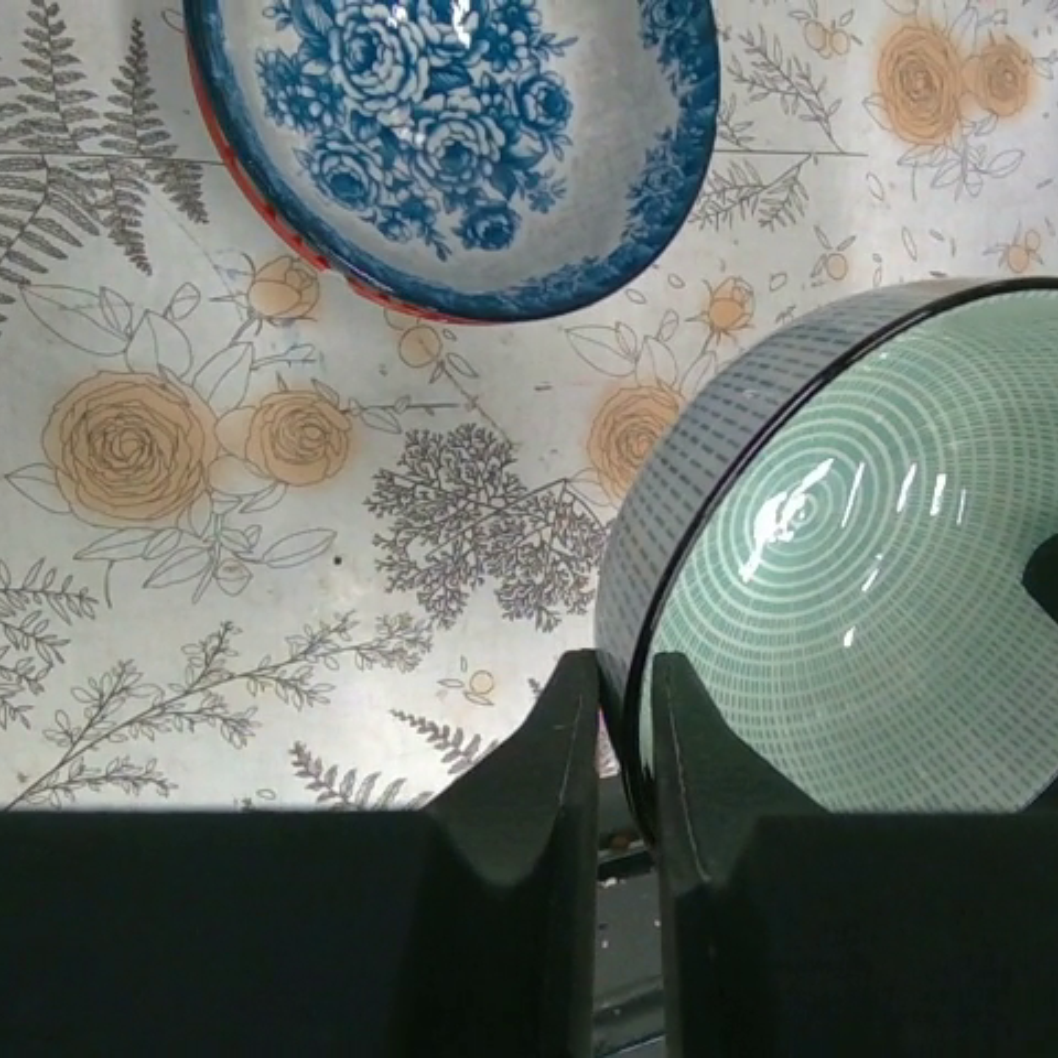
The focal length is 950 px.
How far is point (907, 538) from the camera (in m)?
0.19
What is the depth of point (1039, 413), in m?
0.17
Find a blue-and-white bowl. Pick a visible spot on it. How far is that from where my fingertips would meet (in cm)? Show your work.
Where the fingertips would meet: pixel (634, 659), depth ≈ 14.9 cm
Blue-and-white bowl: pixel (459, 133), depth ≈ 24.7 cm
Forward = object depth − fingertip depth = 24.7 − 14.9 = 9.8 cm
Right of the fingertips ≈ -4.7 cm
Down from the fingertips ≈ -12.5 cm
Distance = √(forward² + right² + down²) = √(9.8² + (-4.7)² + (-12.5)²) = 16.6 cm
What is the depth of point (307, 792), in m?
0.27
